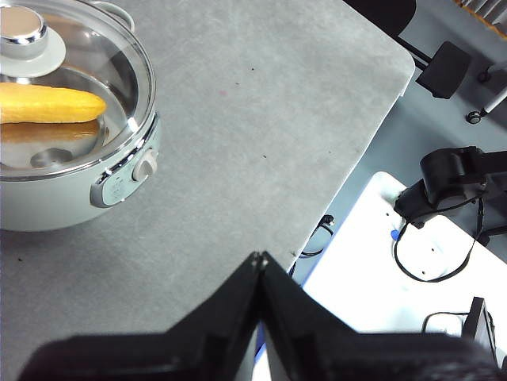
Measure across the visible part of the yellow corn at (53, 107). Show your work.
True size ~ 3.8 cm
Endpoints: (53, 87), (53, 122)
Apparent size = 122 - 87 = 35 px
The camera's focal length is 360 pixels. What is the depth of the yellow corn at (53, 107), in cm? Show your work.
Distance from the camera = focal length * true size / apparent size = 360 * 3.8 / 35 = 39.1 cm
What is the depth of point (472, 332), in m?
0.468
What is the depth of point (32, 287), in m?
0.388
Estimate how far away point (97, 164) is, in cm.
33.6
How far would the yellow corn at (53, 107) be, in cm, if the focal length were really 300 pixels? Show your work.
Distance from the camera = focal length * true size / apparent size = 300 * 3.8 / 35 = 32.6 cm
